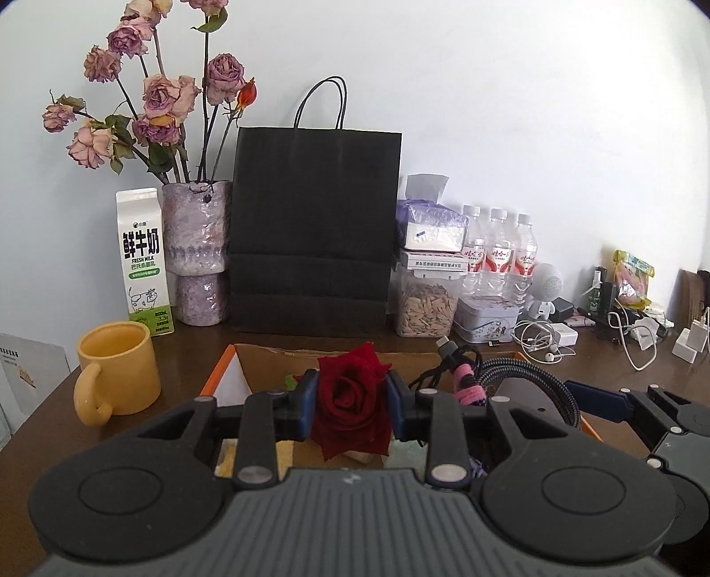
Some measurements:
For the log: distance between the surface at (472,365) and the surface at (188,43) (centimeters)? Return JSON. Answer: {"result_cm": 70.6}
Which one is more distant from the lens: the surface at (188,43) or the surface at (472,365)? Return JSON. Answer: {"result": "surface at (188,43)"}
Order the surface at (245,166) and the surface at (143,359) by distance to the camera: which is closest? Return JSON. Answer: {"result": "surface at (143,359)"}
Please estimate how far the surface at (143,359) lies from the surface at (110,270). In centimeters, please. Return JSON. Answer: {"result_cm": 42.8}
